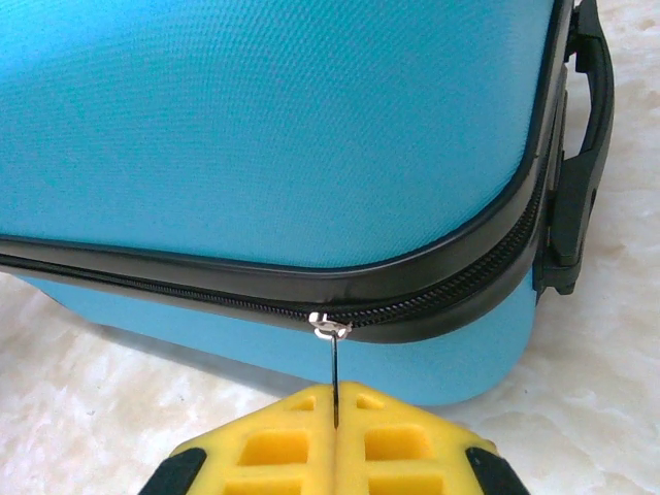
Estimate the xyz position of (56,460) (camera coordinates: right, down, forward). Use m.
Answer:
(-0.174, 0.132, 0.255)

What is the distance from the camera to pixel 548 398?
7.06 inches

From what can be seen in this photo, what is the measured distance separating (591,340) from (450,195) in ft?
0.477

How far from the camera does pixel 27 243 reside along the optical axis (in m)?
0.175

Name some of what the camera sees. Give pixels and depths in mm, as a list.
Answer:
- zipper [206, 295]: 137 mm

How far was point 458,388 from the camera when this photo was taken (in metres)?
0.162

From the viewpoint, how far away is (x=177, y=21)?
72mm

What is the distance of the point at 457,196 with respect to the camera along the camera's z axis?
95 mm

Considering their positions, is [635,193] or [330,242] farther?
[635,193]

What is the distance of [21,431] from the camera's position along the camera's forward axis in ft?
0.931

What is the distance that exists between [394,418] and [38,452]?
0.298m

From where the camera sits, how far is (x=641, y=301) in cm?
19.3

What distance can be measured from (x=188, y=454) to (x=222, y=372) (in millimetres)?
203

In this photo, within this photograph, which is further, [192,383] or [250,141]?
[192,383]

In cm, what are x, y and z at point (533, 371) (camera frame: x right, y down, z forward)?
(9.6, 5.6, 18.9)

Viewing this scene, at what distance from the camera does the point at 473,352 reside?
14.5 cm

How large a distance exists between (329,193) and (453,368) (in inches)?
3.68

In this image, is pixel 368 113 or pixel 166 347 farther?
pixel 166 347
